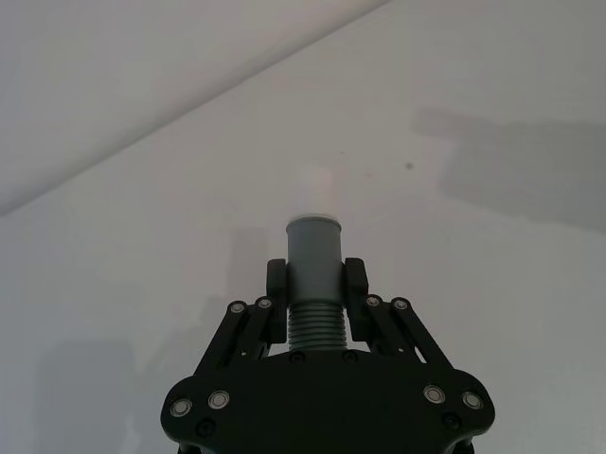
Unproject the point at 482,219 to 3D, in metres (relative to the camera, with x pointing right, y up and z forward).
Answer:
(0.125, 0.006, 0.257)

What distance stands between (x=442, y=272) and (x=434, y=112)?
144mm

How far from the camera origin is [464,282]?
23.5 centimetres

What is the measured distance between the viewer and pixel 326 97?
1.045 feet

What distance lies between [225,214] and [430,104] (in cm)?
19.3

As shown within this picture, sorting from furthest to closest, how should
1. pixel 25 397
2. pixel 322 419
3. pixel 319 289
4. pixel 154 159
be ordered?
1. pixel 154 159
2. pixel 25 397
3. pixel 319 289
4. pixel 322 419

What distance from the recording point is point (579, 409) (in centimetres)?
19.4

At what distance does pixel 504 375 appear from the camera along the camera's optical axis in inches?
8.08

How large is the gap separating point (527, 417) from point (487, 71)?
0.906 feet

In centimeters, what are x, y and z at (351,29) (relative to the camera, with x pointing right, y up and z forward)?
(4.8, 19.4, 36.1)

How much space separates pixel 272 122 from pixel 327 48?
104 mm

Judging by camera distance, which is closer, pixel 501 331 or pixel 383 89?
pixel 501 331

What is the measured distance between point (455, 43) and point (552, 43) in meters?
0.086

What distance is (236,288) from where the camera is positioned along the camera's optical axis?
24.2cm

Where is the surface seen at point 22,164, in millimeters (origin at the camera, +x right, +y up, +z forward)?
(-212, 49, 280)

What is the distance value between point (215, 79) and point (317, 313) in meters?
0.272

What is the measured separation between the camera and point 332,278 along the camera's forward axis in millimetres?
157

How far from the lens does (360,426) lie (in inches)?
3.61

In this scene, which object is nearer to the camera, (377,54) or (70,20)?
(70,20)

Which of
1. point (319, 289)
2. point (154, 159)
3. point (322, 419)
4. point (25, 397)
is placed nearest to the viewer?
point (322, 419)

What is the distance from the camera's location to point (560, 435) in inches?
7.41

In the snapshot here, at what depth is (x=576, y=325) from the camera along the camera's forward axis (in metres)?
0.215

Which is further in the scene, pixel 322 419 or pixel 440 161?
pixel 440 161
